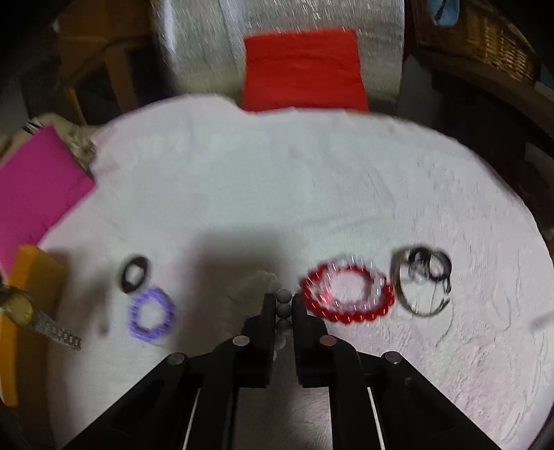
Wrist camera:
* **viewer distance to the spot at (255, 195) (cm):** 23.8
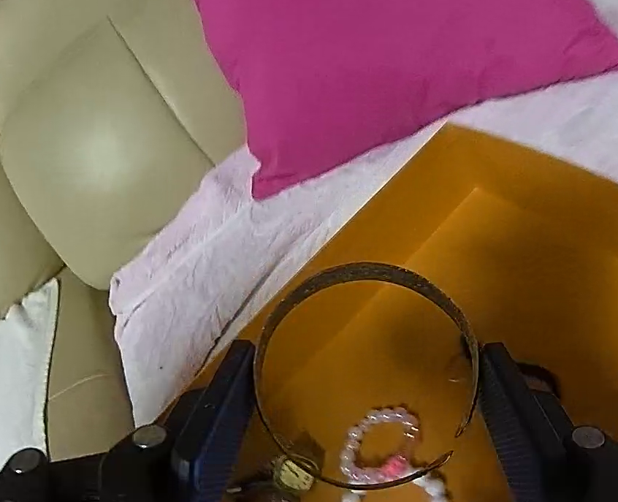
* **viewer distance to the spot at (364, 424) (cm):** 23.4
